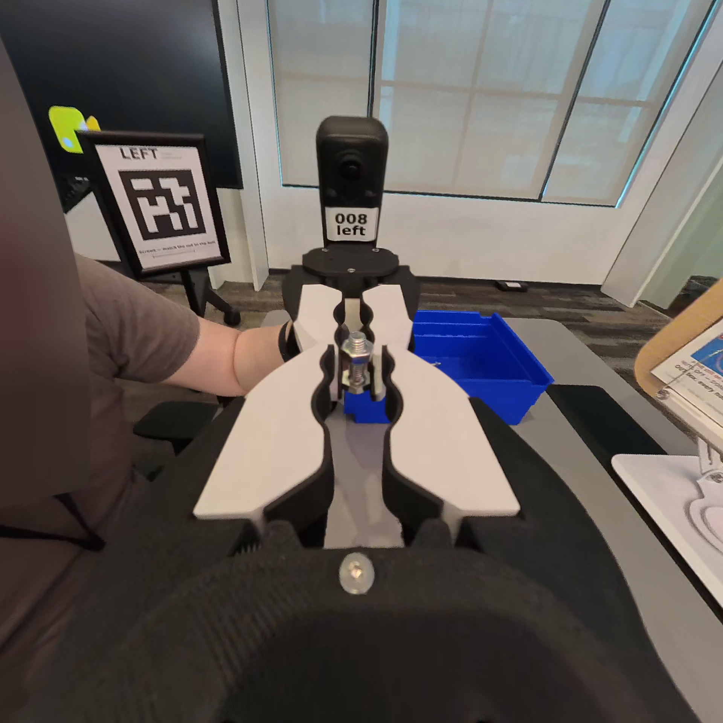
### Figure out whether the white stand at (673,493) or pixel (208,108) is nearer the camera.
the white stand at (673,493)

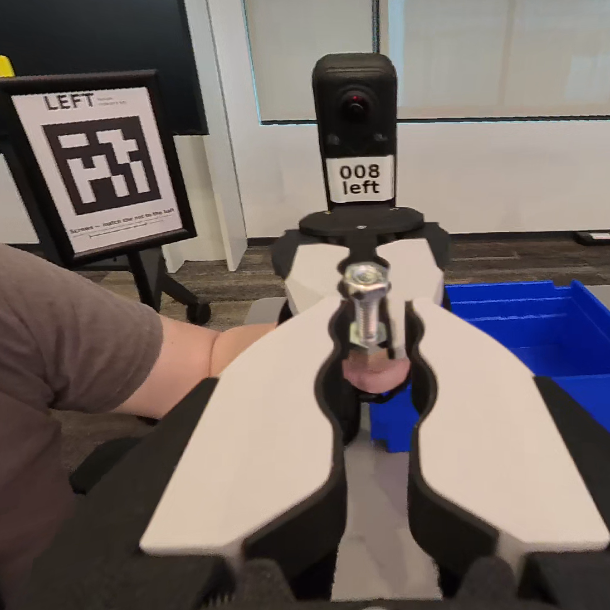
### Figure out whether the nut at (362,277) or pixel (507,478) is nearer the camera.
pixel (507,478)

